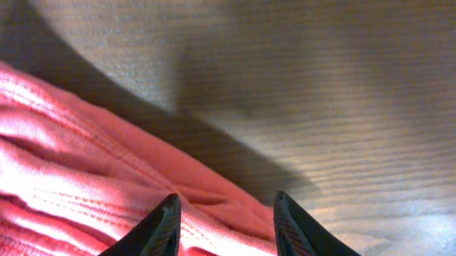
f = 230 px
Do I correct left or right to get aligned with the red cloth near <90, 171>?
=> Left.
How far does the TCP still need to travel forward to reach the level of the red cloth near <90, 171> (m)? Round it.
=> ~0.02 m.
